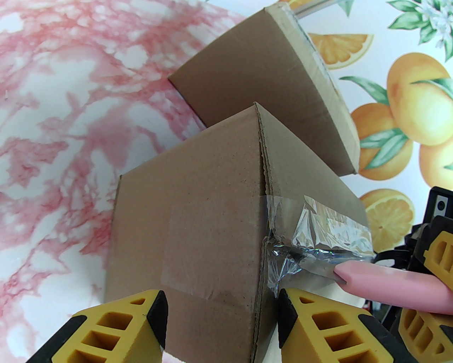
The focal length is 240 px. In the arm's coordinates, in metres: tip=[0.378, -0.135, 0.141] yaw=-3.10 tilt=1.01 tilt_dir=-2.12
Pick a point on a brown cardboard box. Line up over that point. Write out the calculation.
Brown cardboard box: pixel (189, 231)
Going straight down, the gripper lands at: (128, 275)
Gap right in the picture: about 0.009 m
Gap up in the picture: about 0.029 m
Picture right, in the arm's axes = (cos(yaw), sin(yaw)) = (cos(-3.10), sin(-3.10)) = (-0.999, -0.042)
Picture up, in the arm's axes = (-sin(yaw), cos(yaw)) = (0.042, -0.999)
Move = gap right * picture right + gap up * picture up = 0.009 * (-0.999, -0.042) + 0.029 * (0.042, -0.999) = (-0.008, -0.029) m
New position = tip + move = (0.378, -0.135) + (-0.008, -0.029) = (0.370, -0.164) m
Length of the move = sqrt((-0.008)^2 + (-0.029)^2) = 0.030 m
Lined up before the move (within 0.02 m)? 0.030 >= 0.02, so no
